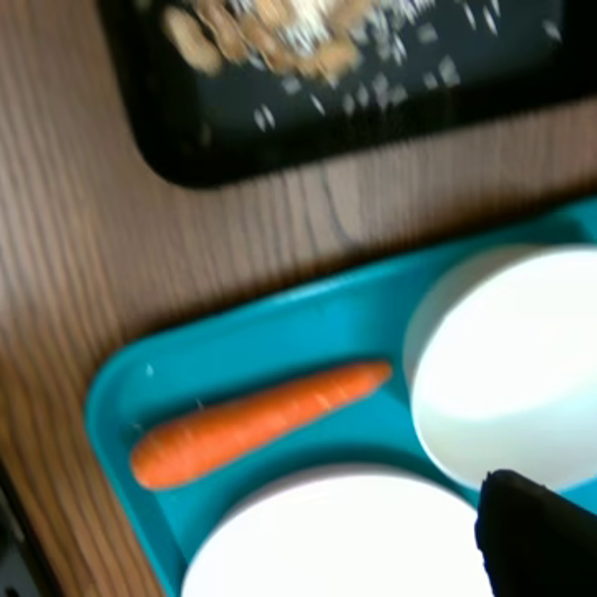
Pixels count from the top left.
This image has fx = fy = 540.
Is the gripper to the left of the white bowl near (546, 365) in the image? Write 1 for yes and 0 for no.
1

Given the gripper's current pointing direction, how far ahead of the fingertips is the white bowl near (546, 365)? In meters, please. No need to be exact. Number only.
0.16

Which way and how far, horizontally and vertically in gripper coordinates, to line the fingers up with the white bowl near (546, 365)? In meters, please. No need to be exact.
0.17 right, then 0.08 down

